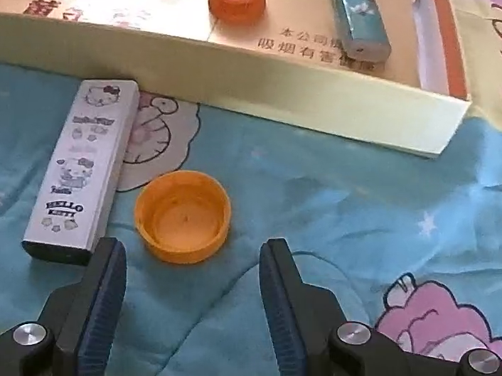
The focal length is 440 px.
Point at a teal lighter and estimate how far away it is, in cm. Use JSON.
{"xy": [360, 26], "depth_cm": 19.2}
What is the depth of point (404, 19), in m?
0.214
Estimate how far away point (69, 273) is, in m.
0.135
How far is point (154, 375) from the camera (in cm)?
11.3
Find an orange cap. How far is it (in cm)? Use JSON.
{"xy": [182, 215], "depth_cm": 14.4}
